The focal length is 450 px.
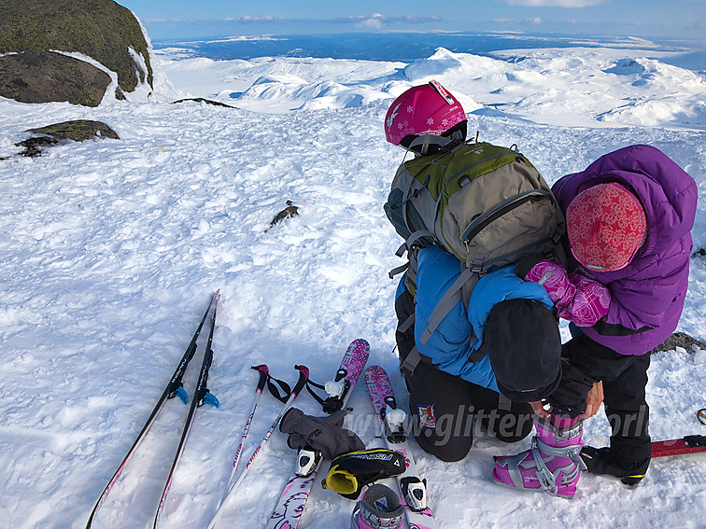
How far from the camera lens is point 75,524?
86.1 inches

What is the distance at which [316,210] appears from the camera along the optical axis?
5878mm

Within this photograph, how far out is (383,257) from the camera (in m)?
4.94

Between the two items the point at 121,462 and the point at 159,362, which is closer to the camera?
the point at 121,462

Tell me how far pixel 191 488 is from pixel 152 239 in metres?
3.60

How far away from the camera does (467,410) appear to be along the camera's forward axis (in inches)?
101

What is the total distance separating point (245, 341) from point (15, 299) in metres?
2.11

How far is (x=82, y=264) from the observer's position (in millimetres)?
4793

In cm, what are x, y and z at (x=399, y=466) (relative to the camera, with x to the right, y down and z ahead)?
(24, 103, 231)

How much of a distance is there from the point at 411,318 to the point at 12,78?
12.4 m

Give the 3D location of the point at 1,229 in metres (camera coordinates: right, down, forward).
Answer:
(-4.04, -0.40, 5.37)

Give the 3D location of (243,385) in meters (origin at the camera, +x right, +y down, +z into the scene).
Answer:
(-0.75, 0.84, 3.16)

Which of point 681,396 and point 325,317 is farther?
point 325,317

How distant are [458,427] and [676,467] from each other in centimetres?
116

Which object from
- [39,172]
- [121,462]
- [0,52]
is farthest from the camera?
[0,52]

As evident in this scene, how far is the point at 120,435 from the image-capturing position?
2712mm

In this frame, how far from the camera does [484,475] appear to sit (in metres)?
2.42

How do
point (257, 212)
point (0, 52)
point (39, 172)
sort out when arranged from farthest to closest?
1. point (0, 52)
2. point (39, 172)
3. point (257, 212)

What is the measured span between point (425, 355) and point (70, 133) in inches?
337

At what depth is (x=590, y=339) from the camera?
2053mm

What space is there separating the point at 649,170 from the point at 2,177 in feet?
26.2

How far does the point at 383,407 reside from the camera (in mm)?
2866
